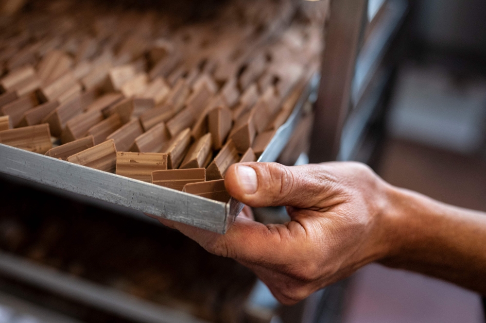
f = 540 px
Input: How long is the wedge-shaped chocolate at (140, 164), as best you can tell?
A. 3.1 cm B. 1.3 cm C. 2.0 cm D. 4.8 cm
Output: A.
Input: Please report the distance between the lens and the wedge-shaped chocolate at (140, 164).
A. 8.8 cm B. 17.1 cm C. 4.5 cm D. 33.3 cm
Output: D.
